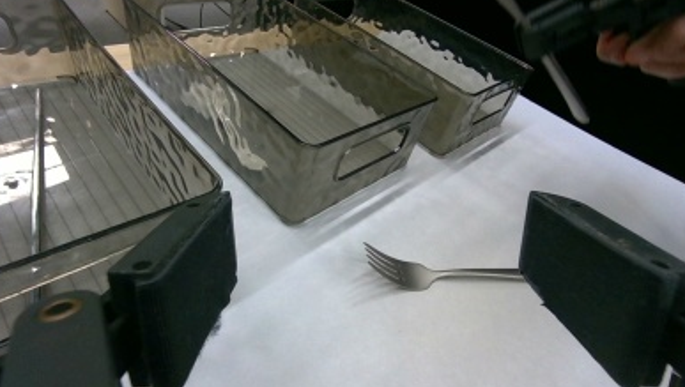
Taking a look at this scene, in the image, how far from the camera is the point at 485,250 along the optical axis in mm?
311

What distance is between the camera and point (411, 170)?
0.367m

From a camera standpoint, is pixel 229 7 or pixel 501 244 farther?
pixel 229 7

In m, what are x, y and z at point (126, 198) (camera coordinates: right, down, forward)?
(-0.147, 0.003, 0.262)

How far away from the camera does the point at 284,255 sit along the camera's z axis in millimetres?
262

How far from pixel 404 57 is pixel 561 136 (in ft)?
0.881

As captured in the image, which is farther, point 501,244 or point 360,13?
point 360,13

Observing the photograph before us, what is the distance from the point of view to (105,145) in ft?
0.963

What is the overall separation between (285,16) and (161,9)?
0.412ft

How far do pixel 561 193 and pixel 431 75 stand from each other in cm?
19.0

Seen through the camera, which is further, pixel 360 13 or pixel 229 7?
pixel 360 13

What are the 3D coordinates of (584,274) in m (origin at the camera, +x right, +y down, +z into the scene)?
(0.049, 0.016, 0.076)

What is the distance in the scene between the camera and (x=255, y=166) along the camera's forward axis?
280 millimetres

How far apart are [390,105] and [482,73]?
0.609 ft

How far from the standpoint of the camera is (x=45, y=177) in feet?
0.850

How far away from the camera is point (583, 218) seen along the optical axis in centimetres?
8.0

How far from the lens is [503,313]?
269 mm
